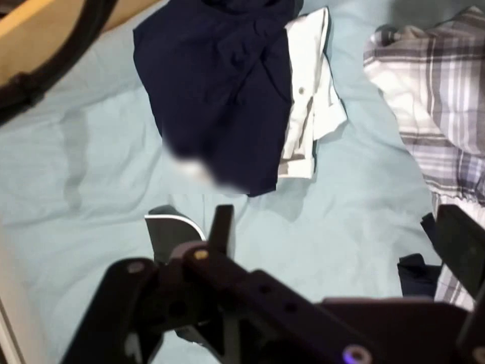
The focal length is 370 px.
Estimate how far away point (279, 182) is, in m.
0.545
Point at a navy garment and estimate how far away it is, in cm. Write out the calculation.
Position in the image: (210, 53)
Endpoints: (149, 97), (291, 97)
Apparent span = 291 − 149 = 142 px
Physical span ≈ 17.1 cm
Distance from the camera = focal length × physical span / apparent span = 370 × 17.1 / 142 = 44.6 cm
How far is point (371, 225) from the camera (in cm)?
49.9
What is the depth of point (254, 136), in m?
0.456
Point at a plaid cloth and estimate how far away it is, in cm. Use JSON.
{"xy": [484, 87], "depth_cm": 33.4}
